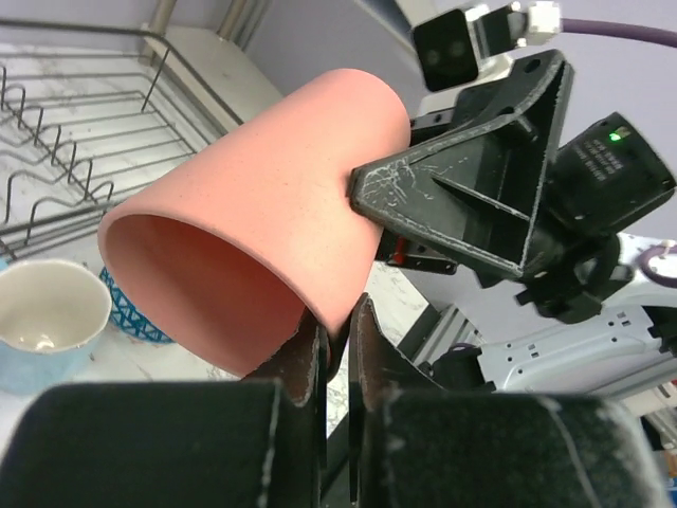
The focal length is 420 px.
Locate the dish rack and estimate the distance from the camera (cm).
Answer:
[63,159], 52.1 cm

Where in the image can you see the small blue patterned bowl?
[132,312]

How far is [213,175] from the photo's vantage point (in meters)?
0.119

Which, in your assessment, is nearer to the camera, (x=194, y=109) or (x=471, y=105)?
(x=471, y=105)

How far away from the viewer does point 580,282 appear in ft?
0.930

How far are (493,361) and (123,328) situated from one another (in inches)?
16.63

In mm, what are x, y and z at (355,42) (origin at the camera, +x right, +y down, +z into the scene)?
(21, -398, 772)

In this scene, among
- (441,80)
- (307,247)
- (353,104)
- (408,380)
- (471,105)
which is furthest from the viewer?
(441,80)

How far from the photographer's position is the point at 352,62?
31.09 inches

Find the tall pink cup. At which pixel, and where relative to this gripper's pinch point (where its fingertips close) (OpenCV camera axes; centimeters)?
[264,201], offset (-2.1, -3.4, -3.2)

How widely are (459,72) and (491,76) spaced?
0.72 inches

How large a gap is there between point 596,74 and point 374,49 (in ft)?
1.215

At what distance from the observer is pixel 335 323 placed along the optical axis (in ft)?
0.383

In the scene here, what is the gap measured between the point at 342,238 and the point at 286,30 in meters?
0.825

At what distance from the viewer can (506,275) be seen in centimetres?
16.7

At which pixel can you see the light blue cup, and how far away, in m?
(42, 318), 0.358 m

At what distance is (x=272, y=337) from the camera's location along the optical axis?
16.6cm

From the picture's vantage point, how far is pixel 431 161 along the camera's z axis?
0.501 ft

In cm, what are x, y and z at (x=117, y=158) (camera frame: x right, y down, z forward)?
(-31.6, -13.6, 57.3)

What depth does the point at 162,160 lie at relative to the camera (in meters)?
0.622

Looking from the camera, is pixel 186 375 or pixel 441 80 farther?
pixel 186 375
